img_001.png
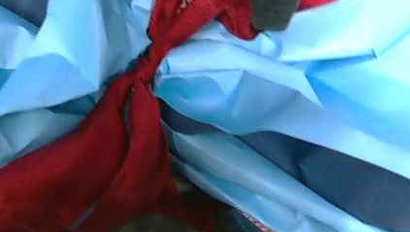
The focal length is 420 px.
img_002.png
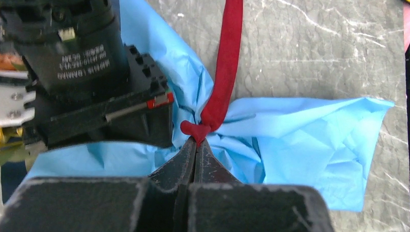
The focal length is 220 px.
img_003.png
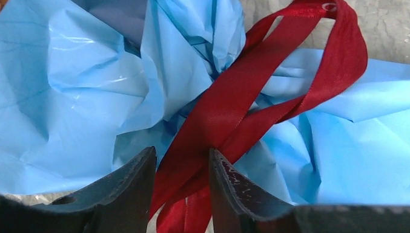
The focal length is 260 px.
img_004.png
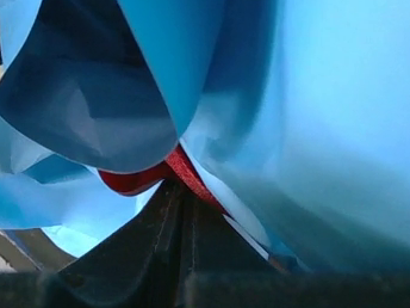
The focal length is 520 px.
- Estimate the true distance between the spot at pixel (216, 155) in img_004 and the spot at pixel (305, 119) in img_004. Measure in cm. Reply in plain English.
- Just about 2.7 cm.
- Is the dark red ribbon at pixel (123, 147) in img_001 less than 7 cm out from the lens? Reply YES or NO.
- NO
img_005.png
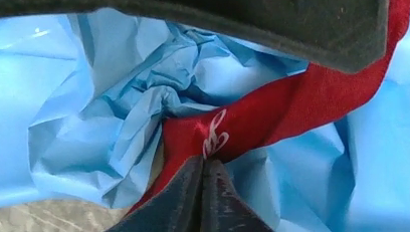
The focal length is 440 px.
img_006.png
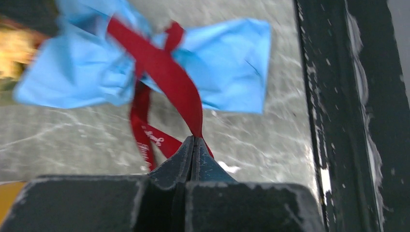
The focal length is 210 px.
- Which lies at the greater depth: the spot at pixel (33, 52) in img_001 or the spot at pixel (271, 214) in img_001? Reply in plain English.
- It would be the spot at pixel (271, 214) in img_001.
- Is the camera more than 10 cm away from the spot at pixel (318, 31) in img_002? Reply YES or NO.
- YES
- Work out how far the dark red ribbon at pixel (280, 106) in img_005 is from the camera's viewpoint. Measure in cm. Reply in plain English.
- 13.4 cm, roughly.
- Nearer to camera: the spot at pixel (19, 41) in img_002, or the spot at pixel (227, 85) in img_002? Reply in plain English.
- The nearer one is the spot at pixel (19, 41) in img_002.
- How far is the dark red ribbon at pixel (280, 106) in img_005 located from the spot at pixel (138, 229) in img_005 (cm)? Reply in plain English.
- approx 6.6 cm
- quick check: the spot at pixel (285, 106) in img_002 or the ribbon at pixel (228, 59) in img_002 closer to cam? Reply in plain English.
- The spot at pixel (285, 106) in img_002 is closest.
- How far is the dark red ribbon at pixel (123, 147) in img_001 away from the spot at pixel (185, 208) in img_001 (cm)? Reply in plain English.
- Straight line: 3.9 cm.
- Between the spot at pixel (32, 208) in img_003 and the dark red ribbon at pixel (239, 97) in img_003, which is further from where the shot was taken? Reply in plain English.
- the dark red ribbon at pixel (239, 97) in img_003
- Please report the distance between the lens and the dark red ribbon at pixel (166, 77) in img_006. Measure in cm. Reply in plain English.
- Depth: 17.5 cm.
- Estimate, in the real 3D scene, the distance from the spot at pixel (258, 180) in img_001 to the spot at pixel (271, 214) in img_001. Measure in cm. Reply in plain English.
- That's roughly 1.3 cm.
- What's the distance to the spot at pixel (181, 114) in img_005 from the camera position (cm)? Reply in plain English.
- About 16.3 cm.
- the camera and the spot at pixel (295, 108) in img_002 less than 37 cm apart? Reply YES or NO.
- YES
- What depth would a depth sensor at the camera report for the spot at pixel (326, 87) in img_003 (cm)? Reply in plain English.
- Depth: 13.0 cm.
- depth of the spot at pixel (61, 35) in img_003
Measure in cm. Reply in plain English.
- Approximately 15.7 cm.
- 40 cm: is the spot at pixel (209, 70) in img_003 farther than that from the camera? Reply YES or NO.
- NO
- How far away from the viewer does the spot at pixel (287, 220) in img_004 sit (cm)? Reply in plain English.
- Close to 10.3 cm.
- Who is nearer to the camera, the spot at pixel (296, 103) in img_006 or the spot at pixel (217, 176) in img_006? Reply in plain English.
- The spot at pixel (217, 176) in img_006 is nearer.
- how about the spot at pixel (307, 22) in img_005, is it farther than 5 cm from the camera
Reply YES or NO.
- YES
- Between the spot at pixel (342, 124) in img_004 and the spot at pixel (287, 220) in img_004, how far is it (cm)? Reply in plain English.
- It's about 2.7 cm.
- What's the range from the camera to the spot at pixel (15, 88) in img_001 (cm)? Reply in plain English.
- Depth: 10.5 cm.
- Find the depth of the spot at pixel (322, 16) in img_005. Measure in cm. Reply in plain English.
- The camera is 9.5 cm from the spot at pixel (322, 16) in img_005.
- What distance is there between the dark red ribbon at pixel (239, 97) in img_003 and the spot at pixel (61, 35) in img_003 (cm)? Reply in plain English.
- Close to 11.5 cm.
